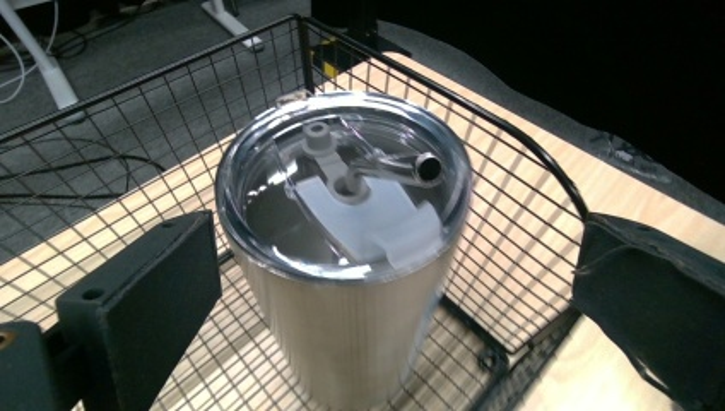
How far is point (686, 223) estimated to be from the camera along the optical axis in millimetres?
328

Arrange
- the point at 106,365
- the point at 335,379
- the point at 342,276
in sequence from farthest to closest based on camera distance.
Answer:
1. the point at 335,379
2. the point at 342,276
3. the point at 106,365

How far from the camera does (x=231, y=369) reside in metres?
0.249

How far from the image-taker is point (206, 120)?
133.9 cm

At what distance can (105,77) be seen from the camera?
147.3 centimetres

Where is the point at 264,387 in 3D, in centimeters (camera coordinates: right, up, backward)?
(-6.4, -11.9, -24.2)

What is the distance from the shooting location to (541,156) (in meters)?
0.159

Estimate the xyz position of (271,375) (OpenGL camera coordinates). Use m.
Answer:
(-0.061, -0.113, -0.246)

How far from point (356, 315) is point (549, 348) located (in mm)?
121

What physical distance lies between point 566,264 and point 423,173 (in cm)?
24.0

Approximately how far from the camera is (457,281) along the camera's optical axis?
28.9 cm

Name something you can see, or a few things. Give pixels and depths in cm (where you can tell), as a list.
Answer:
- steel tumbler [351, 315]: 11.5 cm
- clear lid [342, 201]

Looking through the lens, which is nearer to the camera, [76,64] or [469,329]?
[469,329]

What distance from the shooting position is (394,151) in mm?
134

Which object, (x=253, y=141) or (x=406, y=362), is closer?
(x=253, y=141)

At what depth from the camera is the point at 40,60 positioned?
1.397 m

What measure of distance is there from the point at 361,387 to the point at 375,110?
0.128 meters

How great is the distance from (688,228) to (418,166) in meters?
0.338
